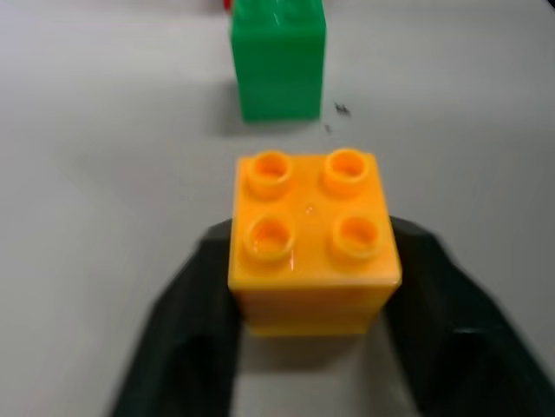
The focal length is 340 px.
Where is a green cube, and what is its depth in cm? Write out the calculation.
Location: (278, 35)
Endpoints: (234, 60), (323, 60)
Span in pixels = 323 - 234 = 89 px
True span ≈ 2.9 cm
Distance = focal length * true span / span in pixels = 340 * 2.9 / 89 = 11.1 cm
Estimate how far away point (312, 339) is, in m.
0.084
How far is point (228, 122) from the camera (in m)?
0.137
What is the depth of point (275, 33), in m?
0.104
